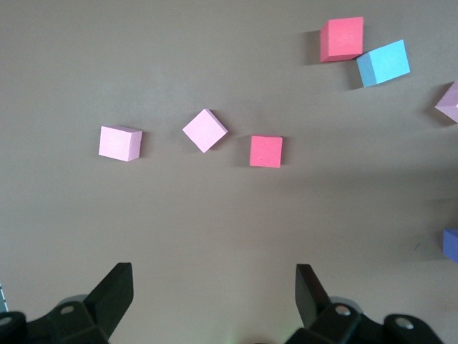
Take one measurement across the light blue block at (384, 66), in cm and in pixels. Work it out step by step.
True size ≈ 5.9 cm
Edge pixels: (378, 48), (389, 79)
Size in pixels = √((389 − 378)² + (79 − 48)²) = 33 px
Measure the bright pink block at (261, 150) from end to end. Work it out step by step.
True size ≈ 5.9 cm
Edge pixels: (250, 150), (280, 152)
Size in pixels = √((280 − 250)² + (152 − 150)²) = 30 px
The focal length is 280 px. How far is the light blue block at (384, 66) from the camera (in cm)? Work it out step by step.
Distance = focal length × true size ÷ size in pixels = 280 × 5.9 ÷ 33 = 50.1 cm
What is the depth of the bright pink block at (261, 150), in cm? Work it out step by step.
Distance = focal length × true size ÷ size in pixels = 280 × 5.9 ÷ 30 = 55.1 cm
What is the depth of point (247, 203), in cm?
63.5
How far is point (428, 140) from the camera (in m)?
0.58
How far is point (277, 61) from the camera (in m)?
0.57
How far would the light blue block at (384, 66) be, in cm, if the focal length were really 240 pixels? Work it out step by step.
Distance = focal length × true size ÷ size in pixels = 240 × 5.9 ÷ 33 = 42.9 cm
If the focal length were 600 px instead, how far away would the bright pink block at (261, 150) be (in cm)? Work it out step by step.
Distance = focal length × true size ÷ size in pixels = 600 × 5.9 ÷ 30 = 118.0 cm
